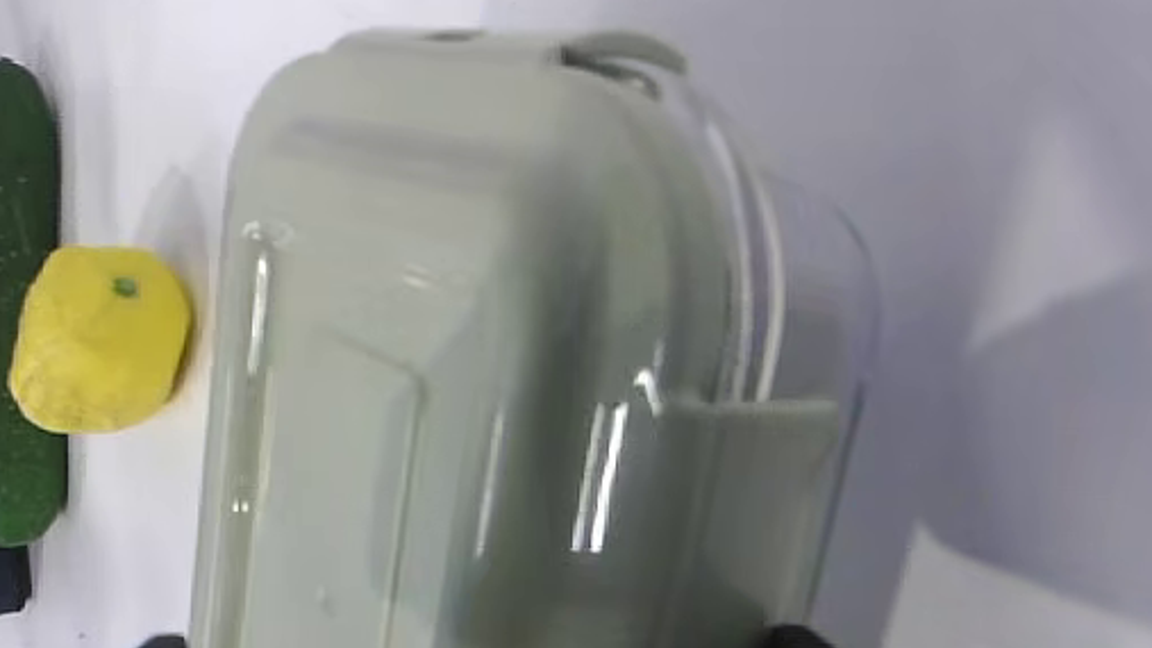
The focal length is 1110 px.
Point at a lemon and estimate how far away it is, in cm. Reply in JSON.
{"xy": [107, 312], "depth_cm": 29.7}
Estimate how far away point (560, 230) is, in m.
0.107
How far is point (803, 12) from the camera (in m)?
0.155
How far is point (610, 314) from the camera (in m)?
0.106
